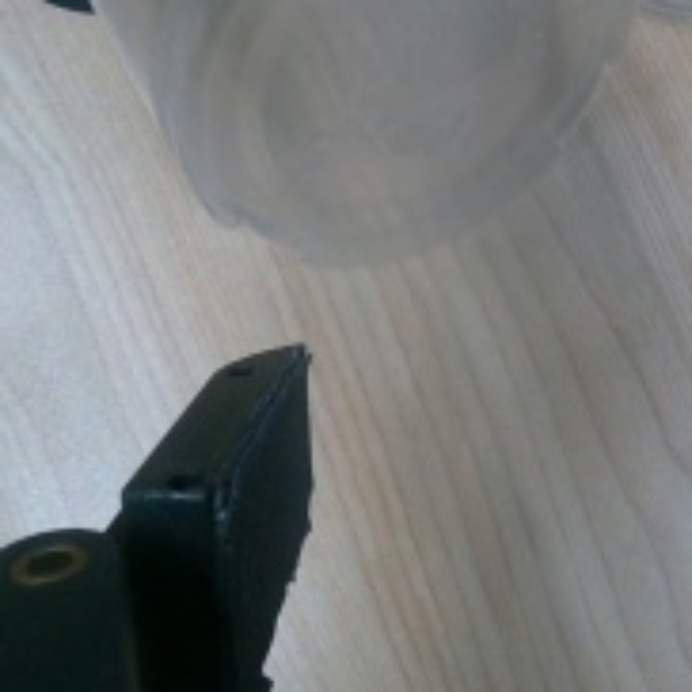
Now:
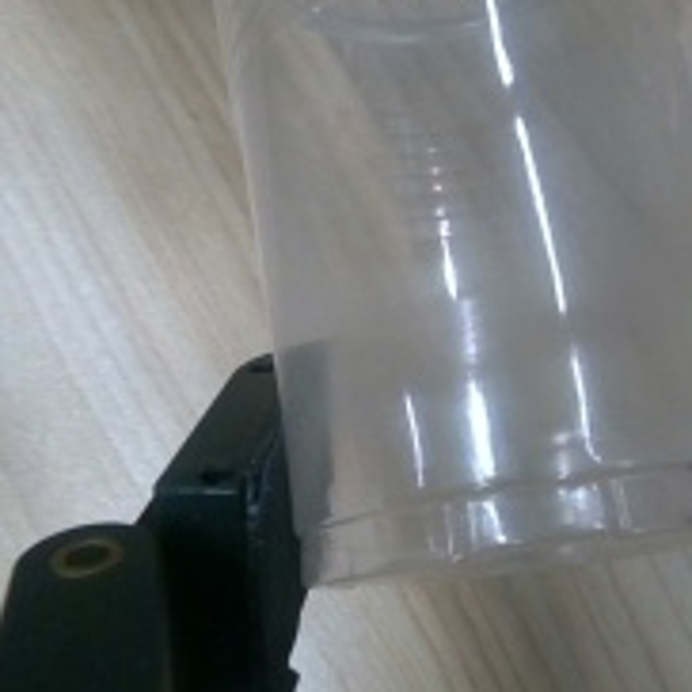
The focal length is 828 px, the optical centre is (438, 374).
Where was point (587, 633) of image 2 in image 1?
[534, 676]
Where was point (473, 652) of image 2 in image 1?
[439, 683]
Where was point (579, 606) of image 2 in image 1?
[530, 653]
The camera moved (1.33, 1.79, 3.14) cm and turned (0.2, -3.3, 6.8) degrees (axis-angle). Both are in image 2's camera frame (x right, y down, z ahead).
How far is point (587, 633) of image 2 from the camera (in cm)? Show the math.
In image 1: (534, 676)
Lens distortion: small
Corrected for the turn = (534, 676) rotated by (-0.2, 3.3, -6.8) degrees = (619, 666)
Disparity in y = 666 − 633 = 33 px
Pixels from centre = 666 − 374 = 292 px
Depth = (focal length × move down − pixels from centre × move ahead) ÷ disparity = (828 × 1.79 − 292 × 3.14) ÷ 33 = (1482.12 − 916.88) ÷ 33 = 565.24 ÷ 33 = 17.1 cm
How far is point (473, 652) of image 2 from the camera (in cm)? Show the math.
In image 1: (439, 683)
Lens distortion: small
Corrected for the turn = (439, 683) rotated by (-0.2, 3.3, -6.8) degrees = (524, 682)
Disparity in x = 524 − 473 = 51 px
Pixels from centre = 524 − 438 = 86 px
Depth = (focal length × move right − pixels from centre × move ahead) ÷ disparity = (828 × 1.33 − 86 × 3.14) ÷ 51 = (1101.24 − 270.04) ÷ 51 = 831.2 ÷ 51 = 16.3 cm
